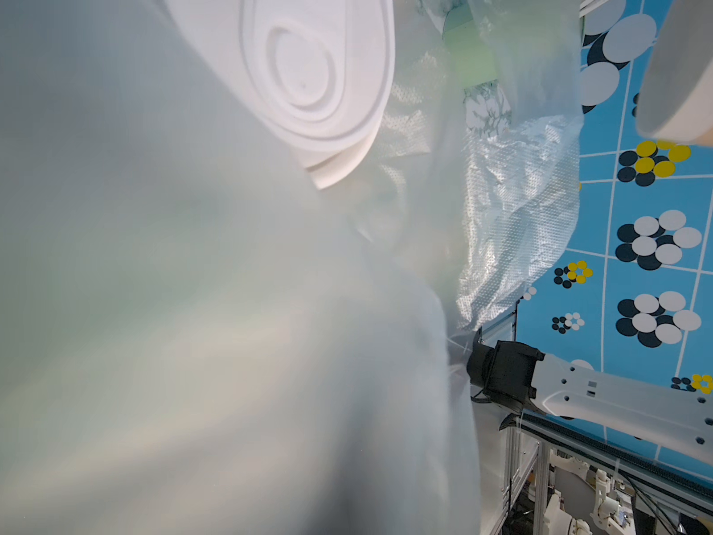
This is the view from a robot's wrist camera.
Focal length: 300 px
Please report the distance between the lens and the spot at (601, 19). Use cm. 56.2 centimeters
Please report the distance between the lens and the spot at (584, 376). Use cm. 36.9 centimeters
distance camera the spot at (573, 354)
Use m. 0.680 meters
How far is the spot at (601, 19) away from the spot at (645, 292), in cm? 51.2 centimeters
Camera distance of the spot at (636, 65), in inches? 21.1 inches
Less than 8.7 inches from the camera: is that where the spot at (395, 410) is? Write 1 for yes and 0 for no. 1
